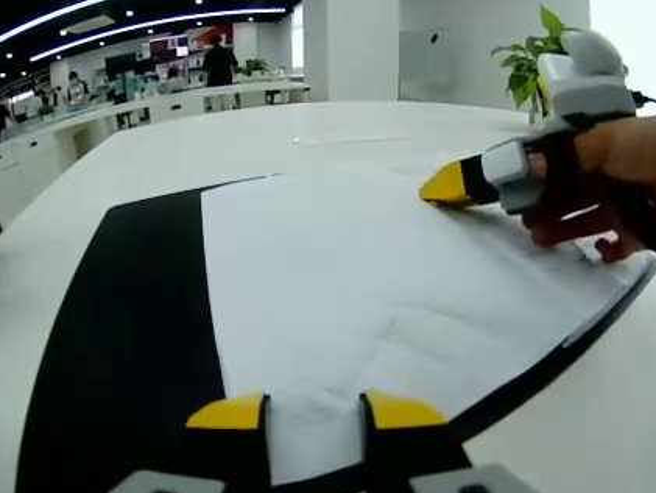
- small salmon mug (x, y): Not visible
- the spot at pixel (390, 16) / the spot at pixel (267, 44) distance (mm): 4641
- green plant position in the image: (525, 58)
- camera-to-spot at pixel (84, 236) distance (mm): 250
